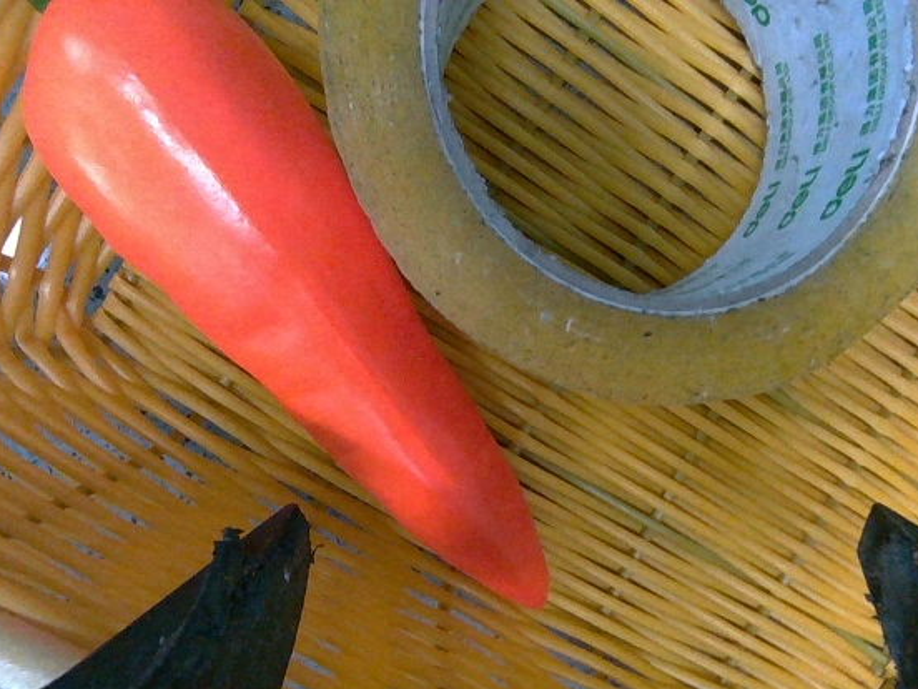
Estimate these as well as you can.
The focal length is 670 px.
**How far must the arm move sideways so the gripper is aligned with the basket weave, in cm? No need to be exact.**
right by 4

**remaining TCP advance to the basket weave, in cm? No need to be exact. Number only.**
4

